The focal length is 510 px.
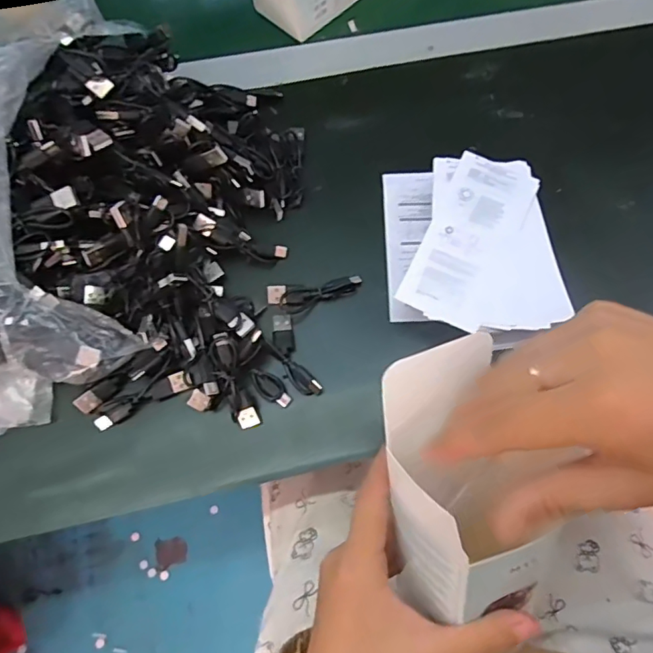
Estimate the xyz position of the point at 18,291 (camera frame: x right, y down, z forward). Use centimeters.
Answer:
(-17.9, -2.2, 31.7)

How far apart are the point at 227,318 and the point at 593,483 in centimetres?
23.2

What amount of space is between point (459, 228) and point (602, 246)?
4.69 inches

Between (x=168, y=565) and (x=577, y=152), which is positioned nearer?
(x=577, y=152)

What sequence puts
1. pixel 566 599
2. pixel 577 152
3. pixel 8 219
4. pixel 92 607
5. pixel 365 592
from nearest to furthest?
pixel 365 592 → pixel 8 219 → pixel 577 152 → pixel 566 599 → pixel 92 607

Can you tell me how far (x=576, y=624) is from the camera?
427mm

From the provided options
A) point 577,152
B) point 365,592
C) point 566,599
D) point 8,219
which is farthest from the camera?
point 566,599

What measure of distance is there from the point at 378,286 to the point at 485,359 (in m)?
0.14

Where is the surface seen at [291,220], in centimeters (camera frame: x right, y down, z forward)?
(-2.4, -8.0, 38.3)

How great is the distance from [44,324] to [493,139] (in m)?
0.34

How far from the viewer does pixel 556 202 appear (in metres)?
0.38

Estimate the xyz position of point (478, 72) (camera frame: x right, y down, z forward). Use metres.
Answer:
(0.127, -0.211, 0.406)

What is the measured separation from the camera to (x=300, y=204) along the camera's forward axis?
384mm

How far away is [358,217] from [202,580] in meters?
0.87

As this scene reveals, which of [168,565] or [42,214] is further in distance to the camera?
[168,565]

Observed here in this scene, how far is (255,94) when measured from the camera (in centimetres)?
40.4

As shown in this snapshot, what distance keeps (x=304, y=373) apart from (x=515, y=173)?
0.20 m

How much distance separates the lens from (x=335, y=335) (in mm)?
360

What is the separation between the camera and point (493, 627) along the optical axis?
0.25 metres

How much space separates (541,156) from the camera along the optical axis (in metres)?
0.39

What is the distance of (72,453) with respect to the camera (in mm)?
352

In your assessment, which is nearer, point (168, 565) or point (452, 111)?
point (452, 111)

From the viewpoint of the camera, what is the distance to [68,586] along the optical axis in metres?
1.02
